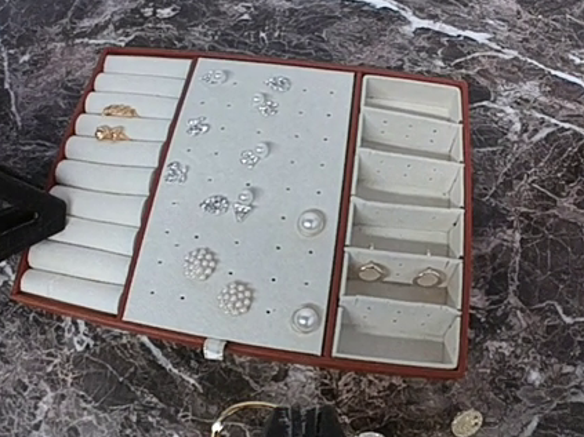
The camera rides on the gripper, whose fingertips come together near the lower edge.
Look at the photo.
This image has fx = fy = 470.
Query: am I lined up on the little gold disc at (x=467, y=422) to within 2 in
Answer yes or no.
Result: no
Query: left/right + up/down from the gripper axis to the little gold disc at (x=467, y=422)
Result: Shift 7.5 cm to the right and 9.0 cm down.
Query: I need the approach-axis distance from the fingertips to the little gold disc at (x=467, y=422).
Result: That'd be 6.1 cm.
